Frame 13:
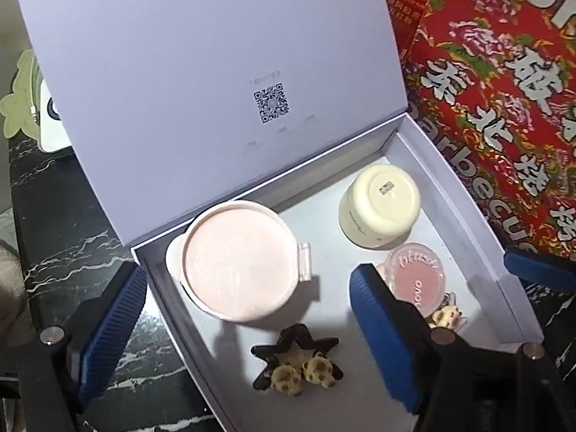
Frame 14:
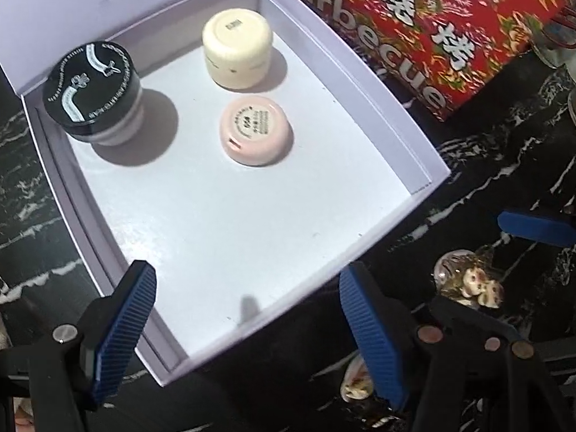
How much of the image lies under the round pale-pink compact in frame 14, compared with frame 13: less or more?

more

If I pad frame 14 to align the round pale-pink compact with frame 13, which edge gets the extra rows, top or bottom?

top

